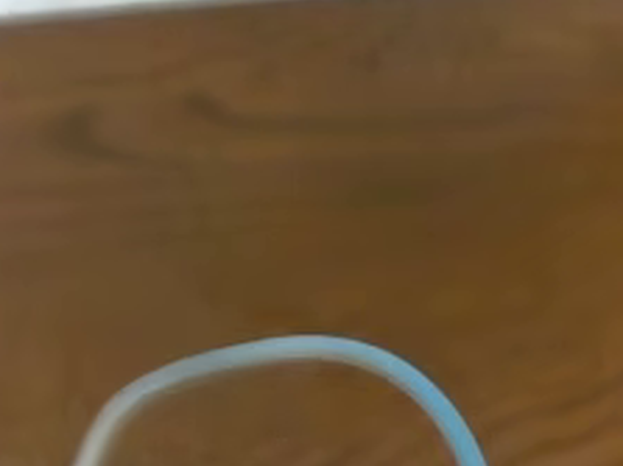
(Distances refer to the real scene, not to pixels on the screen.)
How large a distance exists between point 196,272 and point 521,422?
20.6cm

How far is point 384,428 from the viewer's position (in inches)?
20.03

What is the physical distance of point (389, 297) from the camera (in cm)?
54.3

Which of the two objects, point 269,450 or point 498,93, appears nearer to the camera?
point 269,450

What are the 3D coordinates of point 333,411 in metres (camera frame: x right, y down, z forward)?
(0.014, 0.100, 0.510)

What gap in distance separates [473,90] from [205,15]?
0.584 ft

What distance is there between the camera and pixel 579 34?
64.5cm

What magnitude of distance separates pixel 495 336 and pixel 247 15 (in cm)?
26.2

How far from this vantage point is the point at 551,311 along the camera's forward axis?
550mm

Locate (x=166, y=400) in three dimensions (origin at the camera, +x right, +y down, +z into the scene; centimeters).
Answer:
(-7.5, 9.1, 50.4)

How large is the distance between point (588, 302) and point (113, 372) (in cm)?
28.4

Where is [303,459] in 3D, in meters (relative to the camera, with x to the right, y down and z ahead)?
(-0.003, 0.124, 0.498)

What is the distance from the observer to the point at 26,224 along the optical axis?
0.538 metres

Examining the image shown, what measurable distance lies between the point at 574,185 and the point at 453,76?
10.9 cm

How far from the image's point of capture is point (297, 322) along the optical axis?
530 mm

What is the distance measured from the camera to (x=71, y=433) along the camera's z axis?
0.492 m

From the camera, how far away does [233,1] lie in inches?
24.32

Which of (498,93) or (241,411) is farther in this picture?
(498,93)

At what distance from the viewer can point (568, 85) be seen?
0.625 m

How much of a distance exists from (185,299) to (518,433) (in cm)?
20.5
